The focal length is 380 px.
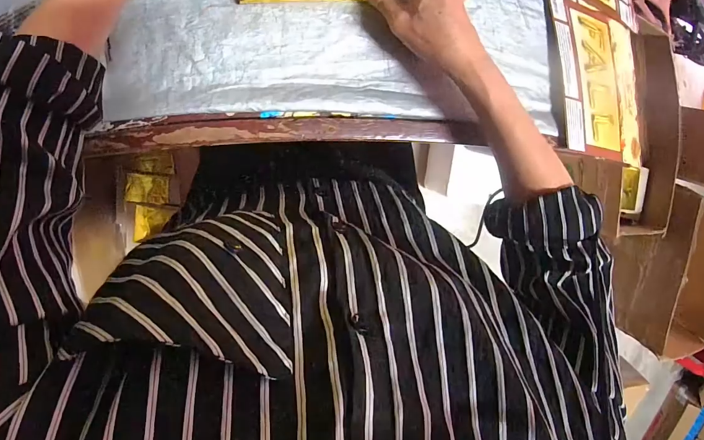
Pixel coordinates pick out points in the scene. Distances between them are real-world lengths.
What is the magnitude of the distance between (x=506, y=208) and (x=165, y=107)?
1.050 feet

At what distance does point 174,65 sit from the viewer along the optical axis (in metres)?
0.306

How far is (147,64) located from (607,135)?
51.8 cm

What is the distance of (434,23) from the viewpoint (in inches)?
10.83

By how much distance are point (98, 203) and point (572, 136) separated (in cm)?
105.4

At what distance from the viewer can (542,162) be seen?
0.289m

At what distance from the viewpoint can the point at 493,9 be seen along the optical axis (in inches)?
13.98

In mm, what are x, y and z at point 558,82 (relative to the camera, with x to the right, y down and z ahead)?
(246, -159, 374)

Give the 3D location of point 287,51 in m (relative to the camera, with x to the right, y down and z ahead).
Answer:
(-0.053, -0.157, 0.328)

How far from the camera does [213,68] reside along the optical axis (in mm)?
315

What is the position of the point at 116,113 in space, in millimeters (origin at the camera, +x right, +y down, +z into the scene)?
(-216, -108, 303)

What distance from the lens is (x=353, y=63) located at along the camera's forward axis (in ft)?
1.127

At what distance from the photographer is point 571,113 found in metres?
0.375

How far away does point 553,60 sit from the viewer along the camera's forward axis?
0.375m

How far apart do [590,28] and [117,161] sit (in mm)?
1072

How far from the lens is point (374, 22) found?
0.330 m
